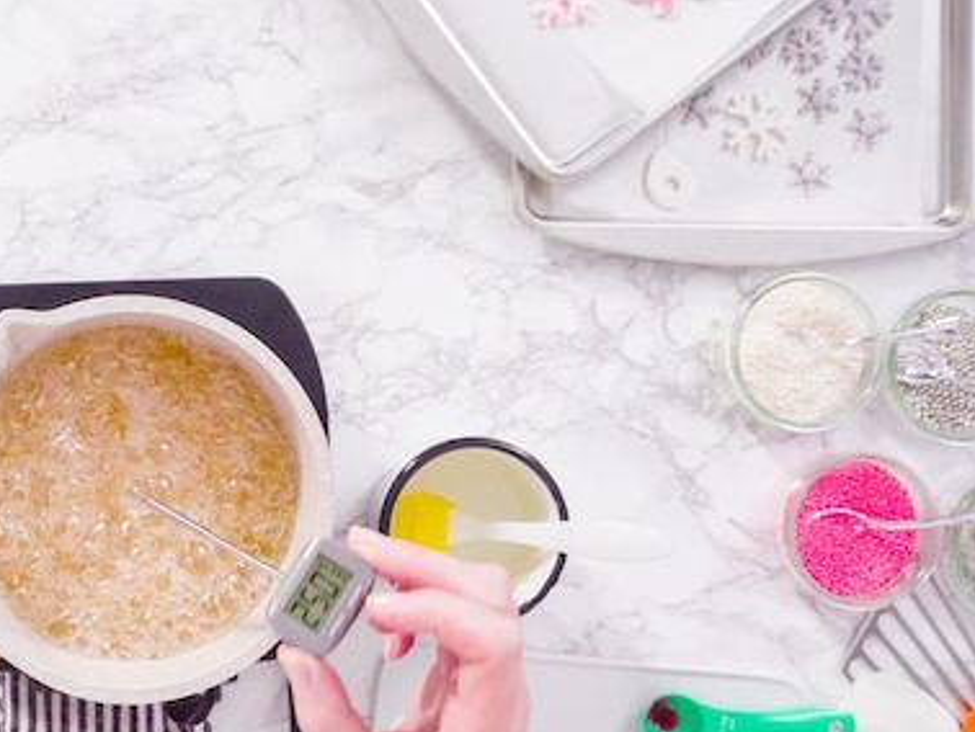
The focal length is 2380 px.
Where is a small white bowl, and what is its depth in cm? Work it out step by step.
Pixel: (488, 501)
Opposite edges: (419, 454), (563, 558)
Span in the image = sqrt((563 - 419)^2 + (558 - 454)^2) = 178 px
True span: about 8.4 cm
Distance from the camera = focal length * true span / span in the image = 2380 * 8.4 / 178 = 112.3 cm
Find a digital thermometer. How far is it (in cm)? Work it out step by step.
Pixel: (300, 586)
Opposite edges: (130, 493), (357, 617)
Span in the image = sqrt((357 - 130)^2 + (617 - 493)^2) = 259 px
True span: about 10.5 cm
Distance from the camera = focal length * true span / span in the image = 2380 * 10.5 / 259 = 96.5 cm
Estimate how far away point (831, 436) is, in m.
1.183
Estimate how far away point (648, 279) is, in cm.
116.6
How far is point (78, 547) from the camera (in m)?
1.088
